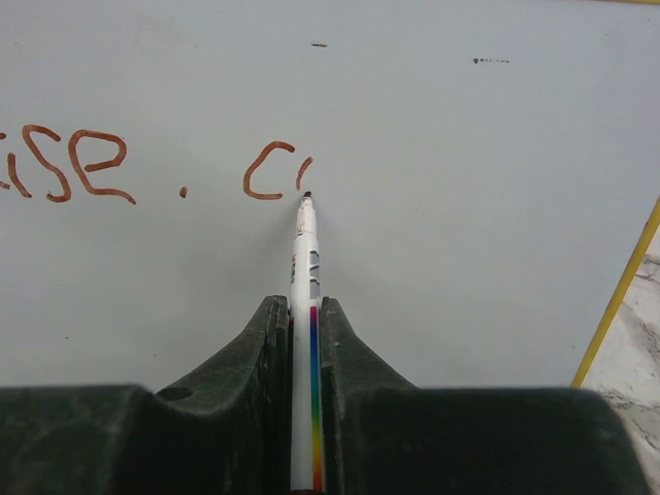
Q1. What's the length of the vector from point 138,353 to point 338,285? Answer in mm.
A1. I'd say 114 mm.

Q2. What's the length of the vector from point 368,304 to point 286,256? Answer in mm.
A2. I'd say 51 mm.

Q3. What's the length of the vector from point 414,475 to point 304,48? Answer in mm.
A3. I'd say 167 mm.

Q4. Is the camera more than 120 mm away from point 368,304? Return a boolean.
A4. true

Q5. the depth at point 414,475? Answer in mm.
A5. 32 mm, roughly.

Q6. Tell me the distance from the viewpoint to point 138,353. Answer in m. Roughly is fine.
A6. 0.24 m or so.

